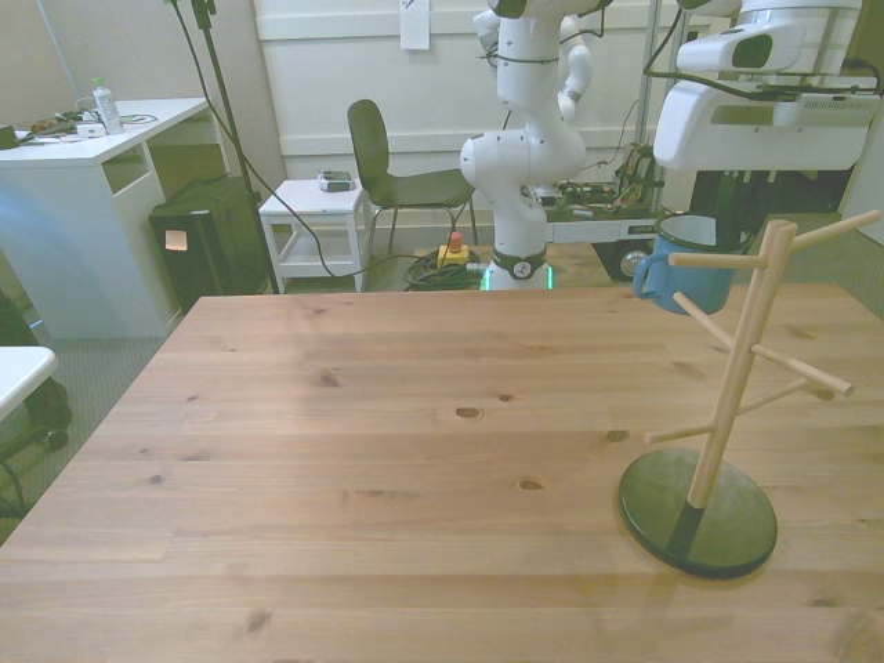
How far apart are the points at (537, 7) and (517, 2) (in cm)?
3.9
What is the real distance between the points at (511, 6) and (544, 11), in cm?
6.2
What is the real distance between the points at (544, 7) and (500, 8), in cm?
6.8
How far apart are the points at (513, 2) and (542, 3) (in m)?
0.047
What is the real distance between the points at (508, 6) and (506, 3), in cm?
0.7
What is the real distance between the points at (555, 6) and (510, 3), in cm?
7.5
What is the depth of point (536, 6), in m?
0.814
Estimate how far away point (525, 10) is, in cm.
82.1
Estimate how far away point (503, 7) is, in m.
0.810
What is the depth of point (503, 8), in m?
0.813
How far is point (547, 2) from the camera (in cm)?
80.8
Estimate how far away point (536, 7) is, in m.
0.817
